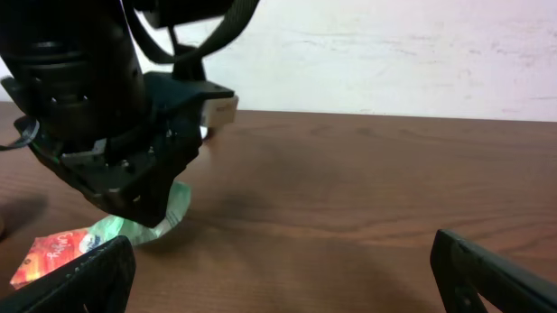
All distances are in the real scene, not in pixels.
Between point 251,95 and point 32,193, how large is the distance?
0.388 meters

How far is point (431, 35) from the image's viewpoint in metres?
0.499

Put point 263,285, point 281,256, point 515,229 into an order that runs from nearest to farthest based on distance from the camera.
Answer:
point 263,285 < point 281,256 < point 515,229

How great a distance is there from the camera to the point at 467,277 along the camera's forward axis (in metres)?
0.078

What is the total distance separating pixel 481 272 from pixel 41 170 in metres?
0.547

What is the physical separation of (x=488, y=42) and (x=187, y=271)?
58.0 cm

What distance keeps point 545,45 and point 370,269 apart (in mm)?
506

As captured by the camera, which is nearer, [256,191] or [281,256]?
[281,256]

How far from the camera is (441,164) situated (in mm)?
431

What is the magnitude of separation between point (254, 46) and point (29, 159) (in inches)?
16.59

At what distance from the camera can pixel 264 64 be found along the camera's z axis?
56.5 cm

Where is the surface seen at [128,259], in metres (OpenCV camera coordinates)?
(-0.048, 0.033, 0.093)

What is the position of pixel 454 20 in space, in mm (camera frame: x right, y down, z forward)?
(295, -228, 483)

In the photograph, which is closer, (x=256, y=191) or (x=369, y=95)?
(x=256, y=191)

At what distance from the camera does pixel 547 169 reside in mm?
417

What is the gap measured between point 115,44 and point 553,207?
47.3 cm

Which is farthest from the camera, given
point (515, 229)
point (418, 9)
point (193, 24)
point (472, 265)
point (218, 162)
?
point (193, 24)

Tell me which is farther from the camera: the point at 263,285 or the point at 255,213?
the point at 255,213

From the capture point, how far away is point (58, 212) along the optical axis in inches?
14.09

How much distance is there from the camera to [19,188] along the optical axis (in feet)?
1.315

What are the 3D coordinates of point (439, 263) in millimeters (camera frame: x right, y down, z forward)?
(50, 34, 91)

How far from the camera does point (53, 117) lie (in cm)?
13.8

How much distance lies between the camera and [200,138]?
0.185 m
